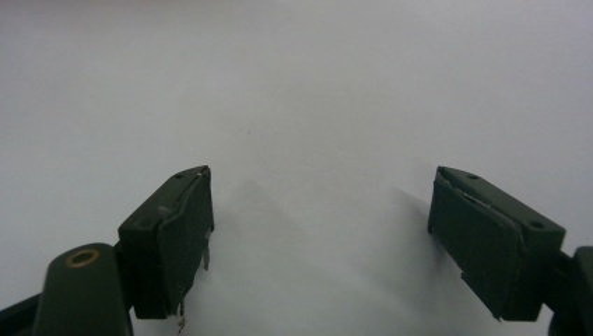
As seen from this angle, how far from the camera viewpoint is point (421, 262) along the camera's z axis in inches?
4.20

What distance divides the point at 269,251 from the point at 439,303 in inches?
2.35

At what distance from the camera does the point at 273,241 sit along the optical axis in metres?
0.11

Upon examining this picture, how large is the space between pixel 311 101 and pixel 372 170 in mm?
42

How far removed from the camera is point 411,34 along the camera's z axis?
0.16 metres

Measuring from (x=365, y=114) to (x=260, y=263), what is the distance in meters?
0.08

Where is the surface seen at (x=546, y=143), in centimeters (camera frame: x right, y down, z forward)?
(10.8, -1.0, 13.1)

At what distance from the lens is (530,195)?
0.391ft

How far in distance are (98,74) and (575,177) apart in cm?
21.4

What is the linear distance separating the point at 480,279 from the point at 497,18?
0.537 ft

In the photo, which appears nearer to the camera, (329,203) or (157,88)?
(329,203)

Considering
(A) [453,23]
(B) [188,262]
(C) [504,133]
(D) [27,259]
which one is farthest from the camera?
(A) [453,23]

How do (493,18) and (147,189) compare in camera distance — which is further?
(493,18)

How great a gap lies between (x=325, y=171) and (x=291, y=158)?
15 millimetres

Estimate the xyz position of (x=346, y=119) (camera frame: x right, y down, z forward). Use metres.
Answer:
(0.022, -0.021, 0.134)

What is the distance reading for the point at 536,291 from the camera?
0.06 metres

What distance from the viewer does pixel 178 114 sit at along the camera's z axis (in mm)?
134

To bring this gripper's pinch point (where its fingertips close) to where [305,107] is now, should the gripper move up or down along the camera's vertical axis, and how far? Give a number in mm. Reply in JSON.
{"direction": "up", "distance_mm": 34}

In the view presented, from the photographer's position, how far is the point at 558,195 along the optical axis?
119 millimetres

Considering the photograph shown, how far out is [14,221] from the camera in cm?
10.9

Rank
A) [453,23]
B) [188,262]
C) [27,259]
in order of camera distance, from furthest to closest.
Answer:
1. [453,23]
2. [27,259]
3. [188,262]

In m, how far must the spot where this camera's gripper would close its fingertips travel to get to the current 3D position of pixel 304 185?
0.009

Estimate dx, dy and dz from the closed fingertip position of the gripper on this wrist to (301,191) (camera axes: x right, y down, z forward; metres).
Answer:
(-0.007, 0.003, 0.006)

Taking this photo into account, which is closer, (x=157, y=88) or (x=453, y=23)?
(x=157, y=88)

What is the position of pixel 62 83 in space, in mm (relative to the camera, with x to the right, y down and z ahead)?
(-109, -39, 140)

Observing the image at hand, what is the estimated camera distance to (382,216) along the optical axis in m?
0.11

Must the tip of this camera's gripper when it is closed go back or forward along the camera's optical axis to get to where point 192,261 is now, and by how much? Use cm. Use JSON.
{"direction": "back", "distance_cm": 3.7}
